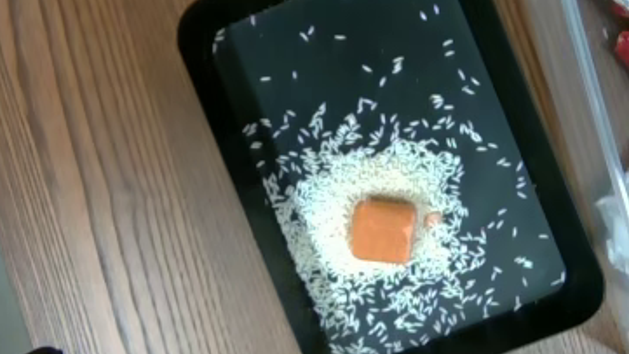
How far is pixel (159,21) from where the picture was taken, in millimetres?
396 millimetres
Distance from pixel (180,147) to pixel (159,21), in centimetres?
8.8 centimetres
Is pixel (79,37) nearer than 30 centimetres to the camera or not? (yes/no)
no
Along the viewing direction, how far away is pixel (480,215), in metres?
0.370 metres
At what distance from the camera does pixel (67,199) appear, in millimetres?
408 millimetres
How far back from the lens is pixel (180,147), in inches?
15.6 inches
